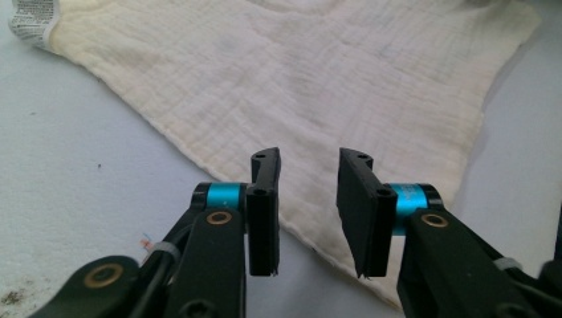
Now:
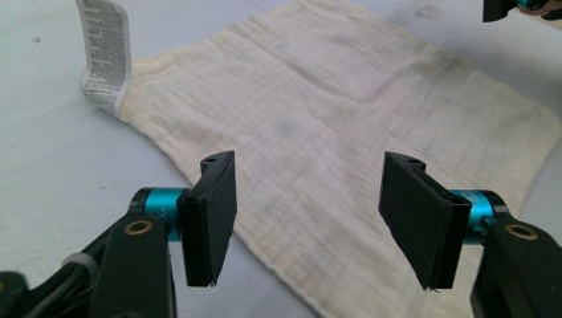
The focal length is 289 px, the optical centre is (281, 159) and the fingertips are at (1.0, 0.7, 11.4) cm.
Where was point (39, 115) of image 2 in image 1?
out of view
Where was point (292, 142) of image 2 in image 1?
[232, 56]
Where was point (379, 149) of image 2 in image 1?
[327, 53]
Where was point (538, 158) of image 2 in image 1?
[509, 50]
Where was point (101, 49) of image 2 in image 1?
out of view
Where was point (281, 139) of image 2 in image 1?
[222, 55]
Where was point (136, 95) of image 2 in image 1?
[69, 29]
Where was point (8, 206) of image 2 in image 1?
out of view
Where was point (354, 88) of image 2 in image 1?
[303, 3]
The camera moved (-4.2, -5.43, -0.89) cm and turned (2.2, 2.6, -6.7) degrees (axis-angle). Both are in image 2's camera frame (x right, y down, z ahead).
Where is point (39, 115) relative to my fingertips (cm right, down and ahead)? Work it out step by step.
Same point in image 1: out of view, so can't triangulate
Depth ≈ 18.8 cm
Right of the camera ≈ -16.0 cm
Down from the camera ≈ -2.8 cm
Offset = (right, down, depth) − fingertips = (-16.0, -2.8, 18.8) − (1.0, 0.7, 11.4) = (-17.0, -3.5, 7.4) cm
If I closed now, would that point be between the fingertips? no
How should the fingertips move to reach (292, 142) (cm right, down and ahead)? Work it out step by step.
Same point in image 1: (232, 56)
Lens distortion: small
With the camera's turn undone = (232, 56) rotated by (-2.2, -2.6, 6.7) degrees = (231, 62)
Shift in y = 62 − 142 = -80 px
Pixels from centre = 62 − 159 = -97 px
Depth = (focal length × move down − pixels from centre × move ahead) ÷ shift = (289 × (-5.43) − (-97) × (-0.89)) ÷ (-80) = (-1569.27 − 86.33) ÷ (-80) = -1655.6 ÷ (-80) = 20.7 cm
Right of the camera = (x − centre x) × depth ÷ focal length = (292 − 281) × 20.7 ÷ 289 = 0.8 cm
Down from the camera = (y − centre y) × depth ÷ focal length = (142 − 159) × 20.7 ÷ 289 = -1.2 cm
Offset = (right, down, depth) − fingertips = (0.8, -1.2, 20.7) − (1.0, 0.7, 11.4) = (-0.2, -1.9, 9.3) cm
If I closed now, would that point be between the fingertips? no
